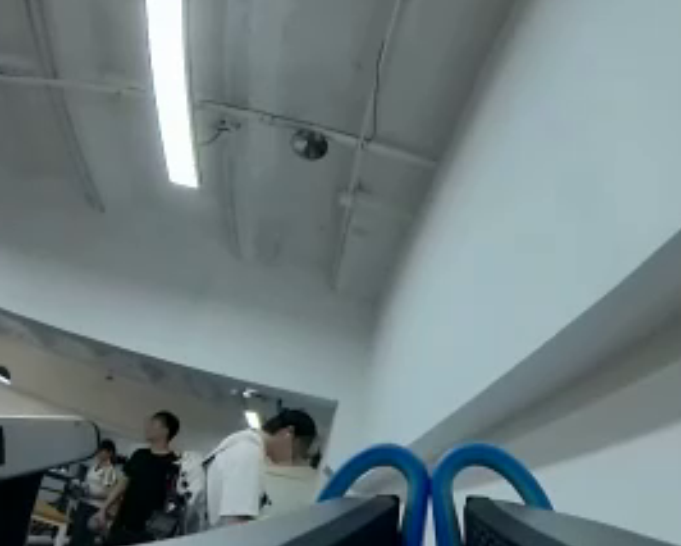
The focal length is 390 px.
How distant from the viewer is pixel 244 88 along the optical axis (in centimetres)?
214.7

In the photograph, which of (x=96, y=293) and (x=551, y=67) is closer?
(x=551, y=67)

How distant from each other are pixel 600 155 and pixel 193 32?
244.1 cm

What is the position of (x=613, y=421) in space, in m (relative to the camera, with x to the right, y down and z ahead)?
(0.449, 0.248, 0.511)

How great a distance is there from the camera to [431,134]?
1982 mm

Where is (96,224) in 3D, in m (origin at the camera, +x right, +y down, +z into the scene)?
(-2.301, -0.477, 3.528)

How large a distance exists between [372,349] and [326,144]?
61.89 inches

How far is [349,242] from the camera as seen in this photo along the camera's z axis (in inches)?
112.08

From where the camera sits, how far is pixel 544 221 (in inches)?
25.96

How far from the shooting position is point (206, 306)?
320.4cm

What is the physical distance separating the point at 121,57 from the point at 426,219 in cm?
229.6

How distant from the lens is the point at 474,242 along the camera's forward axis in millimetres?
1064

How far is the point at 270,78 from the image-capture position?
2.168 metres

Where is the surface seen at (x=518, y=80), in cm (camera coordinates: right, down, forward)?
(50.9, -59.9, 103.5)

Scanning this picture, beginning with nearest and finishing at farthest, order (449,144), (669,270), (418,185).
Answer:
(669,270), (449,144), (418,185)

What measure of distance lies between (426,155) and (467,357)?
1.495m

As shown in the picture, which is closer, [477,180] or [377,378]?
[477,180]

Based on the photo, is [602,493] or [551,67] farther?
[551,67]

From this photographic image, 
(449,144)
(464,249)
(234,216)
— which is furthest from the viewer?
(234,216)

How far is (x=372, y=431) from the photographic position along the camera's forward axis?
2.016m

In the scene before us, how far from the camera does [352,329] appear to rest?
325.3 centimetres

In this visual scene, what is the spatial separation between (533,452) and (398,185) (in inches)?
72.37

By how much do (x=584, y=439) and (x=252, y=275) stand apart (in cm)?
309.6
